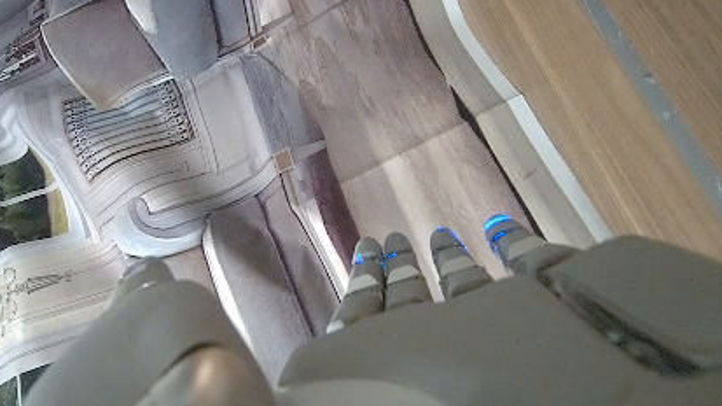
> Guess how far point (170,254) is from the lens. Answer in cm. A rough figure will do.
52 centimeters
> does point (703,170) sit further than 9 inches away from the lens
yes
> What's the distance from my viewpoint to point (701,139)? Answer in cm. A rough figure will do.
27 centimeters
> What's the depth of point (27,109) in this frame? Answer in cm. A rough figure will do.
56 centimeters
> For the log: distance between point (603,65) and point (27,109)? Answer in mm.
760 millimeters
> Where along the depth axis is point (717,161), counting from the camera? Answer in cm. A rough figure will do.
27 centimeters
